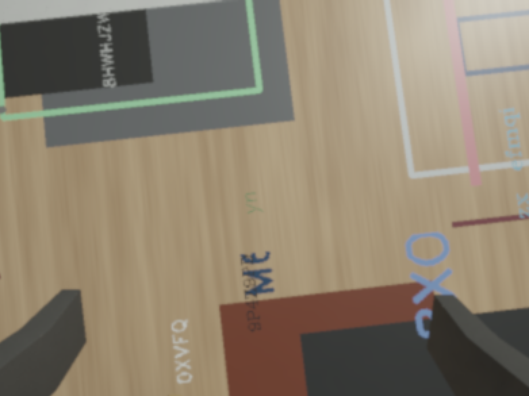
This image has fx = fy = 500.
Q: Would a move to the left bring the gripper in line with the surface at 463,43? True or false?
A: false
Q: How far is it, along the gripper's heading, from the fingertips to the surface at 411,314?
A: ~5.8 cm
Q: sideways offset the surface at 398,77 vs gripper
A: right 6.3 cm
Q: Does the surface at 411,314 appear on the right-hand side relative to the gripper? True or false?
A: true
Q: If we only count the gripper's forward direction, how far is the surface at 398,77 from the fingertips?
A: ~10.0 cm
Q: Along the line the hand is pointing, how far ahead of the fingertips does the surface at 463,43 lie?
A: ~10.8 cm
